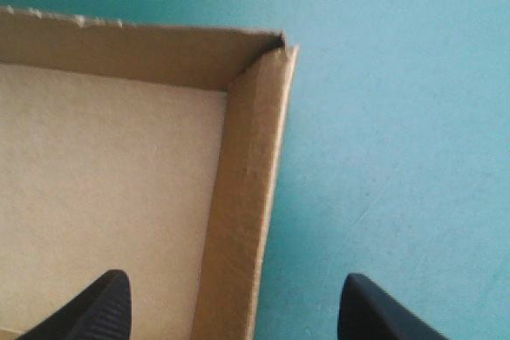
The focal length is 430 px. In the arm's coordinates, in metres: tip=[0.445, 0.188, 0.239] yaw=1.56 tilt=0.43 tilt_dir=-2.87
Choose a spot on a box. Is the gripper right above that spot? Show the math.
Box: at (115, 144)
Spot straight below the gripper: (260, 253)
Error right in the image ≈ -0.092 m
Error up in the image ≈ 0.067 m
Image right, in the arm's axes = (cos(yaw), sin(yaw)) = (cos(1.56), sin(1.56)) = (0.011, 1.000)
Image up, in the arm's axes = (-sin(yaw), cos(yaw)) = (-1.000, 0.011)
Move = error right × image right + error up × image up = -0.092 × (0.011, 1.000) + 0.067 × (-1.000, 0.011) = (-0.068, -0.091) m
Target = tip + move = (0.445, 0.188) + (-0.068, -0.091) = (0.377, 0.097) m
Length of the move = √((-0.068)² + (-0.091)²) = 0.114 m
Lined up (within 0.02 m)? 0.114 ≥ 0.02, so no
